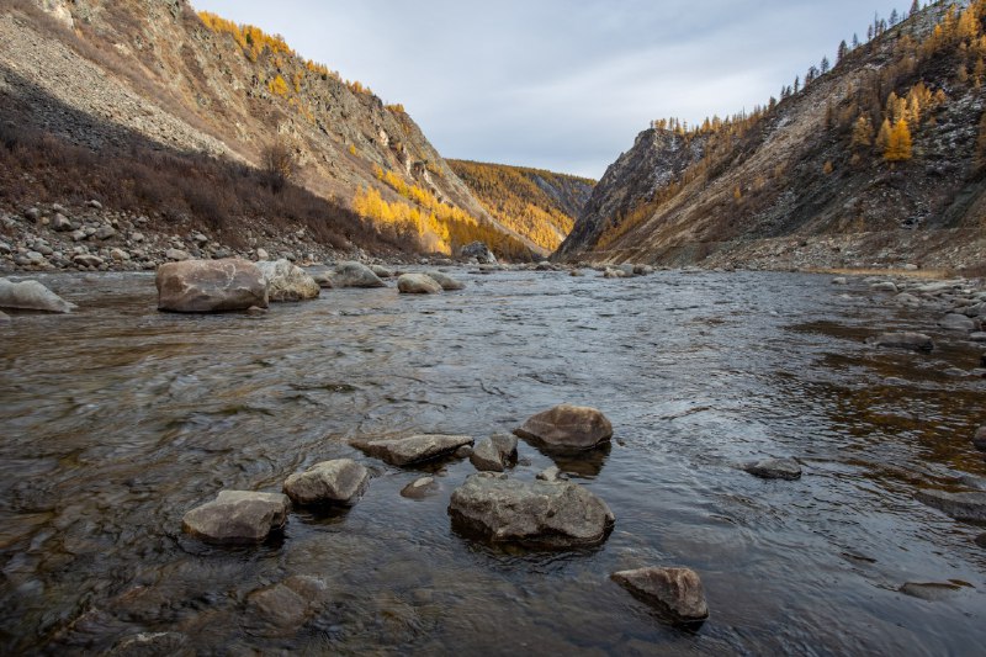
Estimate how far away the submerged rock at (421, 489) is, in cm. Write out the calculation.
Opposite edges: (401, 496), (436, 480)
Actual size ≈ 28.2 cm
Apparent size = √((436 − 401)² + (496 − 480)²) = 38 px
Focal length ≈ 520 px
Distance = focal length × actual size / apparent size = 520 × 28.2 / 38 = 385.9 cm
